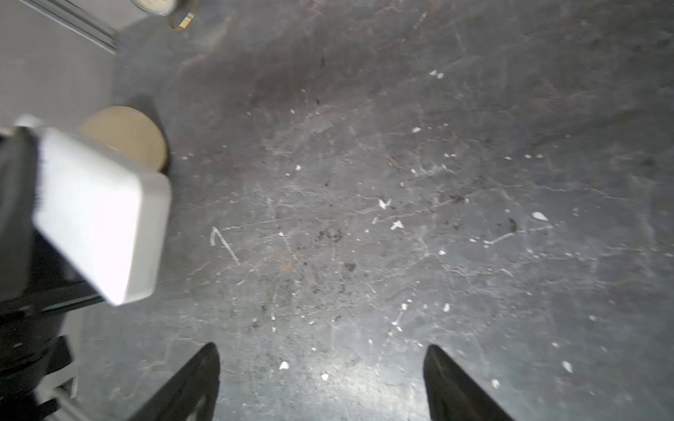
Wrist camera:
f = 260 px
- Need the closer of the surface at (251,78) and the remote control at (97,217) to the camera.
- Of the surface at (251,78) and the remote control at (97,217), the lower depth value goes to the remote control at (97,217).
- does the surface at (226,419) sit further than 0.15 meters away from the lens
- yes
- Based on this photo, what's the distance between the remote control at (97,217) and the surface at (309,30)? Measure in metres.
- The remote control at (97,217) and the surface at (309,30) sit about 0.316 meters from each other.
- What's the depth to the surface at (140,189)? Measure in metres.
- The surface at (140,189) is at a depth of 0.091 meters.
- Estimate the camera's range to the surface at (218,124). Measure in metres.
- The scene depth at the surface at (218,124) is 0.372 meters.
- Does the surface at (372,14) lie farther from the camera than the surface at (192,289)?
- no
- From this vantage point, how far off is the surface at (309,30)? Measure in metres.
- The surface at (309,30) sits 0.321 meters from the camera.
